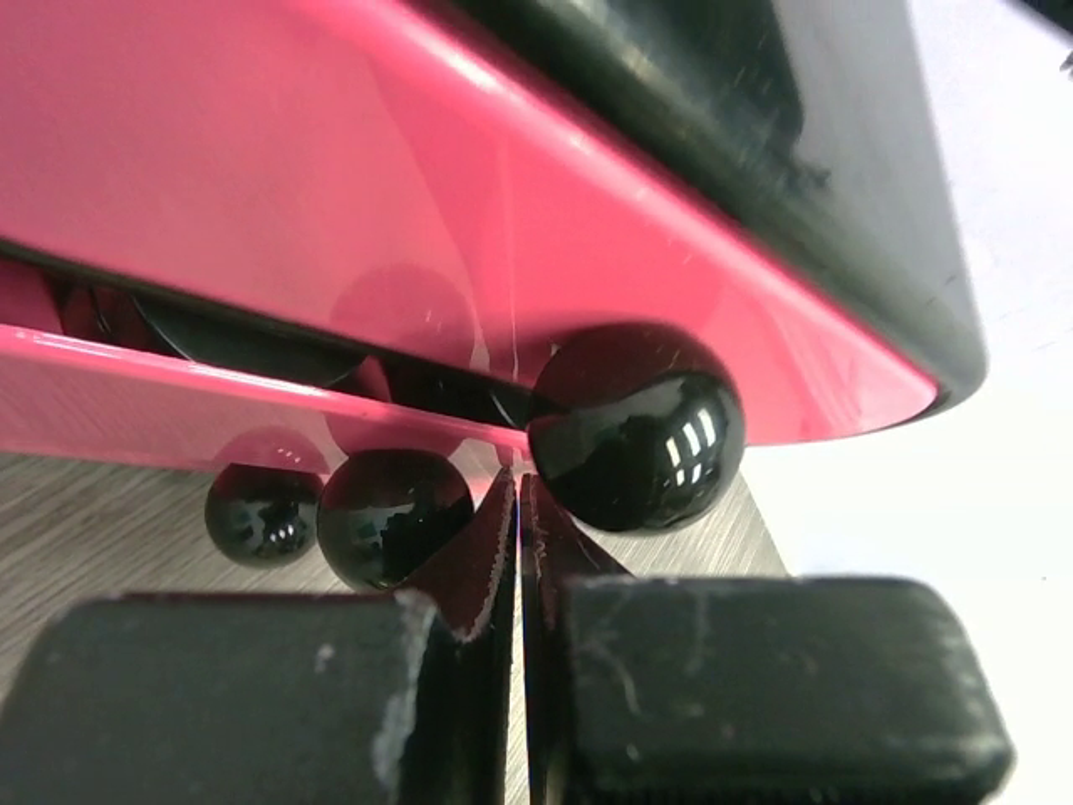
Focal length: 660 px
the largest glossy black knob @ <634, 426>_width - 2.9 cm
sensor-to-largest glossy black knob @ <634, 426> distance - 8.3 cm
